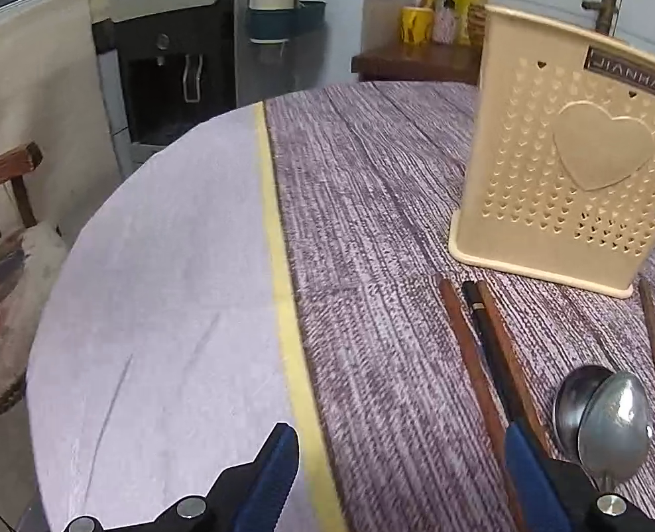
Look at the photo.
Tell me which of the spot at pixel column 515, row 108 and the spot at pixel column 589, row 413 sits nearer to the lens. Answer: The spot at pixel column 589, row 413.
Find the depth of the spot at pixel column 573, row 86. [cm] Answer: About 15.5 centimeters.
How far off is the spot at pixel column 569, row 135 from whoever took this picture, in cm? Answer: About 17.0 centimeters.
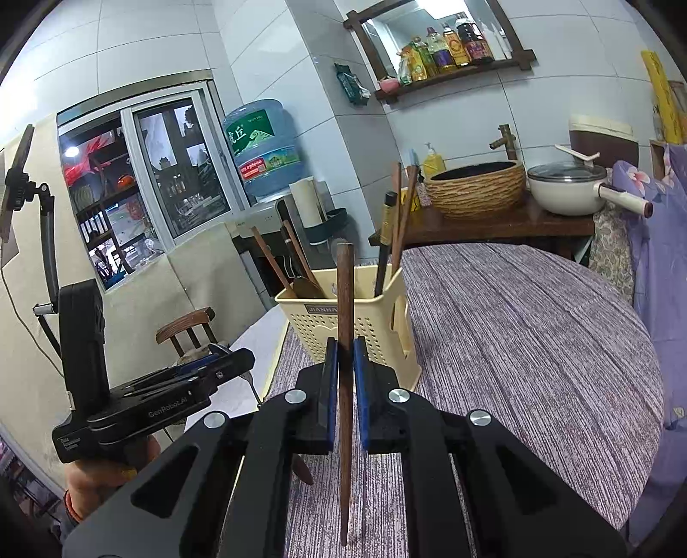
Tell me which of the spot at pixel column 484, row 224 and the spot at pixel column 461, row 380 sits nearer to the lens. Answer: The spot at pixel column 461, row 380.
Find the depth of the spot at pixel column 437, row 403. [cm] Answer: About 27.0 centimeters.
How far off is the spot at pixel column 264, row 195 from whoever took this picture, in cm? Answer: About 98.1 centimeters.
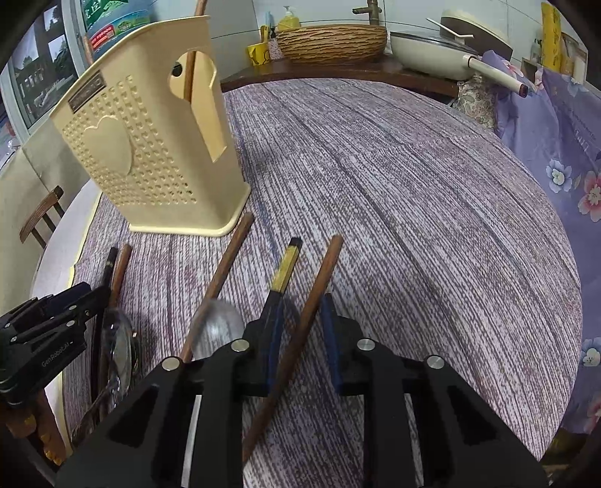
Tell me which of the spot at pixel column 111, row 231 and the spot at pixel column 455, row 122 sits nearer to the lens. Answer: The spot at pixel column 111, row 231.
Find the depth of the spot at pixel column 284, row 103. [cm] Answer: About 33.8 centimeters.
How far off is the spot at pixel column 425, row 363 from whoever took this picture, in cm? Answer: About 6.1 centimeters.
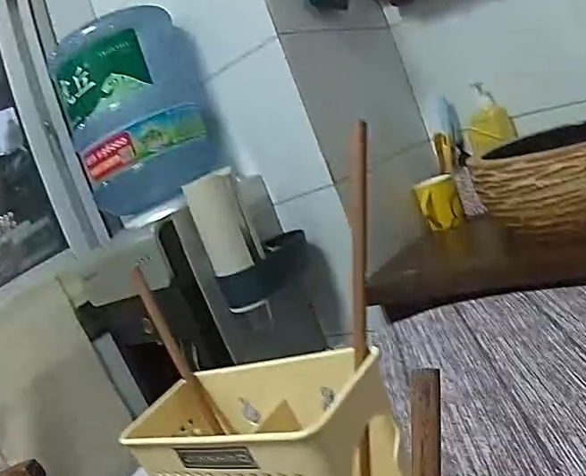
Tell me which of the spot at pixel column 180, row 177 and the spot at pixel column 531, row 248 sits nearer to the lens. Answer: The spot at pixel column 531, row 248.
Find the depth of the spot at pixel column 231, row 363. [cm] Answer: About 95.2 centimeters.
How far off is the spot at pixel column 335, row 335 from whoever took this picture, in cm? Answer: About 112.3 centimeters.
